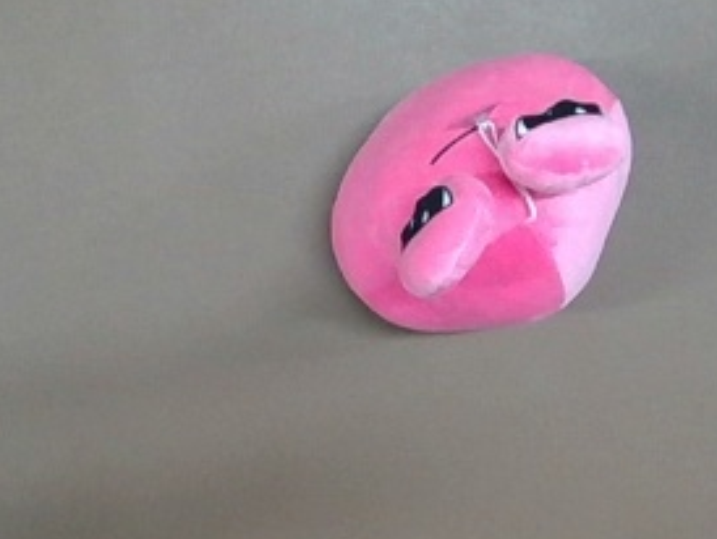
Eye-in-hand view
Question: Compute the depth of point (480, 103) in camera coordinates.
Answer: 542 millimetres.

Question: Which of point (58, 69) or point (519, 132) is the shorter distance from the camera?
Answer: Point (519, 132).

Question: Straight-line distance, point (480, 103) to point (276, 257)?
Answer: 201 millimetres.

Question: How far is point (257, 200) from me, looking through this camera?
Answer: 678 millimetres.

Question: Depth estimate for point (276, 257), please.
Answer: 683 millimetres.

Question: Say the depth of point (43, 14).
Answer: 663 millimetres.

Question: Give me the depth of point (558, 3).
Answer: 661 millimetres.

